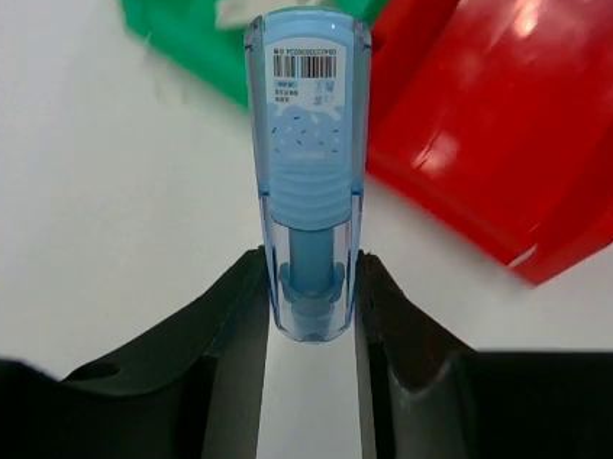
(1) how about the spot at (555, 116), is it farther than 120 mm from the camera
Solution: yep
(2) What distance is the spot at (10, 230) from the camera at?
Solution: 375 mm
(3) The spot at (602, 228) is how far from the camera?
Solution: 205 mm
